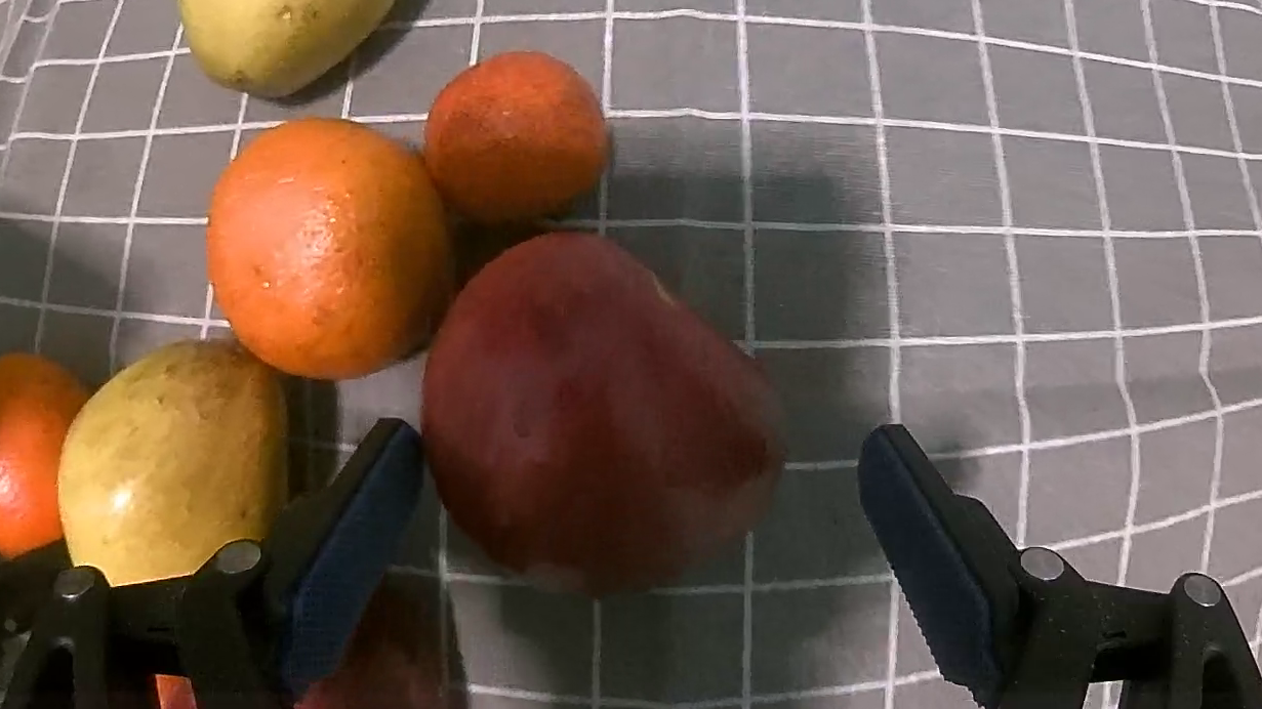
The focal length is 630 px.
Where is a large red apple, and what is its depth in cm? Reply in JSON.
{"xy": [600, 436], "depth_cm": 9.1}
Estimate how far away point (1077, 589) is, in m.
0.061
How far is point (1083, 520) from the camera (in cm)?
14.1
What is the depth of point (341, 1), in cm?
14.3
